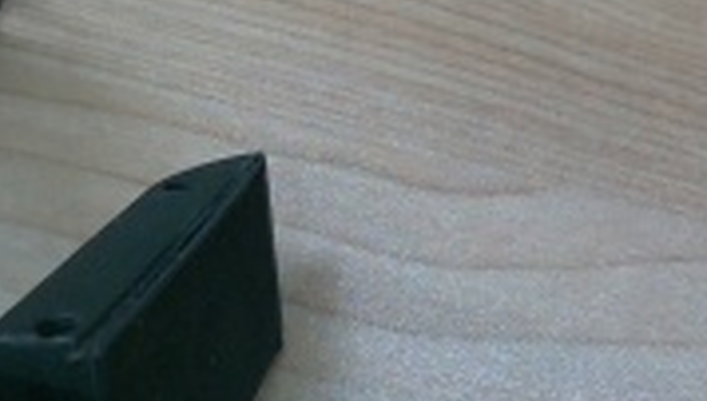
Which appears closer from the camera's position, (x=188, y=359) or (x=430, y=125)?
(x=188, y=359)

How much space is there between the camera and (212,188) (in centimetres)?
8.6

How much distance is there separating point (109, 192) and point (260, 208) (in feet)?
0.13

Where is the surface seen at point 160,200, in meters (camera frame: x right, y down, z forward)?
(-0.017, 0.000, 0.085)

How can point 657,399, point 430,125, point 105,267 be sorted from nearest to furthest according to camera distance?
point 105,267
point 657,399
point 430,125

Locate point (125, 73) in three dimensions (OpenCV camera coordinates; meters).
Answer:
(-0.031, -0.018, 0.129)

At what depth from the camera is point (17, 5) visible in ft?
0.45

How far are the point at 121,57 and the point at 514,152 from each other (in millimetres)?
58

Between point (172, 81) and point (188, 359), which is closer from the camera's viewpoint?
point (188, 359)

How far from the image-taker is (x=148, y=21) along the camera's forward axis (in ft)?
0.43

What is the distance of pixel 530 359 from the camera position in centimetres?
10.1

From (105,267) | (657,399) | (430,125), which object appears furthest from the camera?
(430,125)

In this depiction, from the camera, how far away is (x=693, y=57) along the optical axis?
11.3 cm

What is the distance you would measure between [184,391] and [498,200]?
0.05 metres

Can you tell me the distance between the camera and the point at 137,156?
123 millimetres

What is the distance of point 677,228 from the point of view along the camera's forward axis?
10.3cm

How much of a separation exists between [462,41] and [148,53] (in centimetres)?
4.4

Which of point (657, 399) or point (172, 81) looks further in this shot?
point (172, 81)

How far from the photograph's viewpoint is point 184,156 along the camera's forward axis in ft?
0.40

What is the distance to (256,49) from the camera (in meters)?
0.13

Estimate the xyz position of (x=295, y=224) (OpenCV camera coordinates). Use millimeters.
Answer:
(-7, 3, 114)
